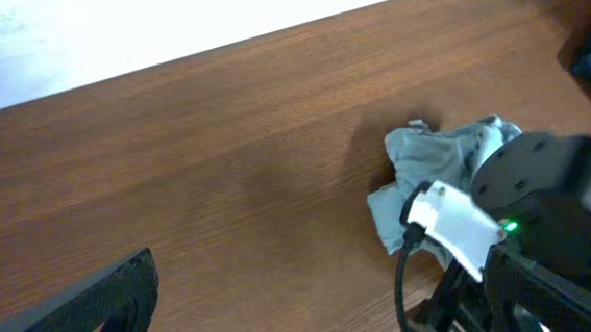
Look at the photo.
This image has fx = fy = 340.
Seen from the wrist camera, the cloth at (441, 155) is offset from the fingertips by 5.1 inches to the right.
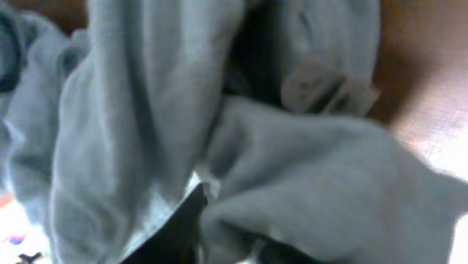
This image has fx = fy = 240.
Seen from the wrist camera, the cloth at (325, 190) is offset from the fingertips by 1.0 inches to the right.
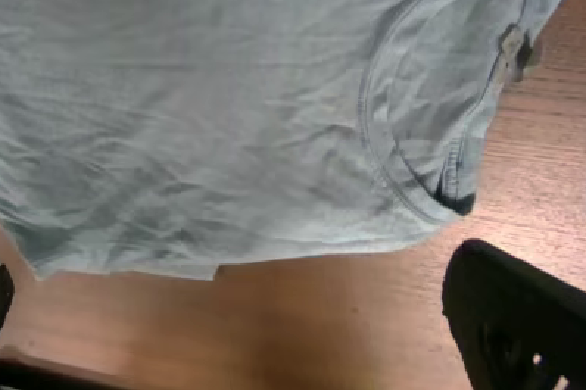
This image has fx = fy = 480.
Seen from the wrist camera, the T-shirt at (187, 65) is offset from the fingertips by 1.0 inches to the left.
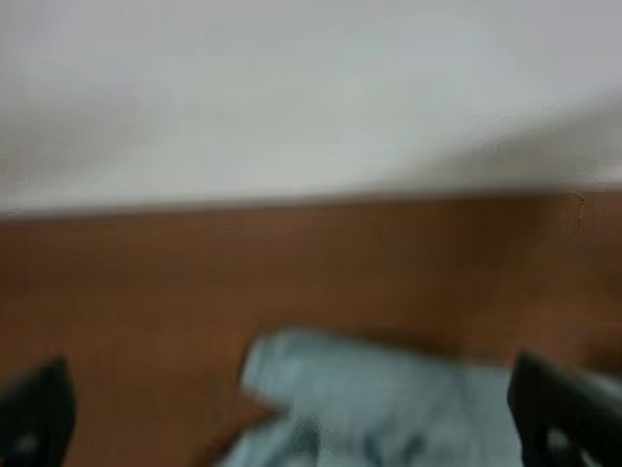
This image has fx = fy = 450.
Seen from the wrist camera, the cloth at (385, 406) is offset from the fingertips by 2.9 inches to the right.
